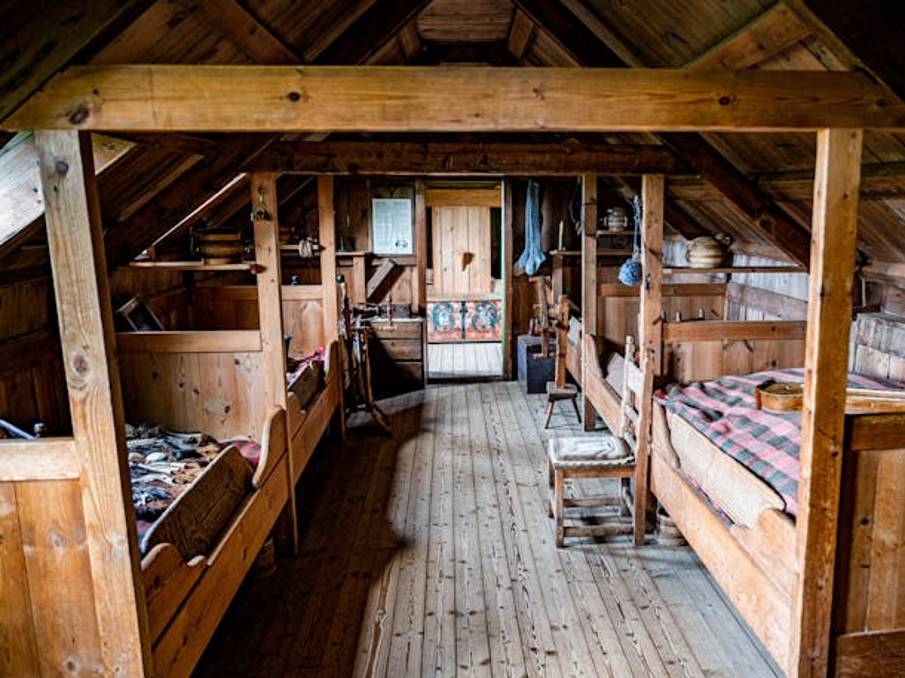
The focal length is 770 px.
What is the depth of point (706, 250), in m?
4.64
